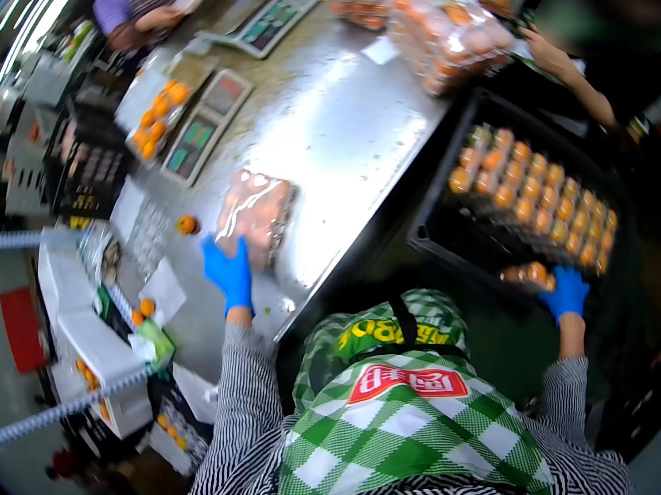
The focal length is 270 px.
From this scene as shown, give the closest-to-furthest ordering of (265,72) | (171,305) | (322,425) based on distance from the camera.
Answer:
(322,425) < (265,72) < (171,305)

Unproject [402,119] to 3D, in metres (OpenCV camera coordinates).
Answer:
(0.156, -0.282, 0.535)

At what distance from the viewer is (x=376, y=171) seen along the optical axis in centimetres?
54.3

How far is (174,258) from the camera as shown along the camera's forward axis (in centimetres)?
70.6

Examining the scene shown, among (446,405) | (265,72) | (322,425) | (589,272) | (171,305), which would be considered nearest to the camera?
(446,405)

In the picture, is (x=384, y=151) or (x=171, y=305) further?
(x=171, y=305)

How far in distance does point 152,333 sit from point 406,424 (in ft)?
2.755

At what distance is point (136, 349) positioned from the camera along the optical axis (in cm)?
65.4

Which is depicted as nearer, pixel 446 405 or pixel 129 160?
pixel 446 405

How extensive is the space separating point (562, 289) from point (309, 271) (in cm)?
53.9

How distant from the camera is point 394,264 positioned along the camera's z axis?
1734 mm

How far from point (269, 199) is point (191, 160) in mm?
298

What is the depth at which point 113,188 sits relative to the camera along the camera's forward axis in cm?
75.2

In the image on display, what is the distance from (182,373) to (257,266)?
51.8 centimetres

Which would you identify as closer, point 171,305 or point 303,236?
point 303,236

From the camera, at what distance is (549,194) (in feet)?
1.344

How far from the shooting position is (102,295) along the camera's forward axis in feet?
2.621

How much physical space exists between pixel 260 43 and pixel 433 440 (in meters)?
0.870

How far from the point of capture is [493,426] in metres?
0.150

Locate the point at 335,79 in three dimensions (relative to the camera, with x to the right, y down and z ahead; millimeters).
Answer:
(9, -408, 569)

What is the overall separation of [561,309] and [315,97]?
0.702 metres

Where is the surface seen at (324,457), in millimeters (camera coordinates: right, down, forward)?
(-6, 161, 162)

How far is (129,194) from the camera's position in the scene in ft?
2.541
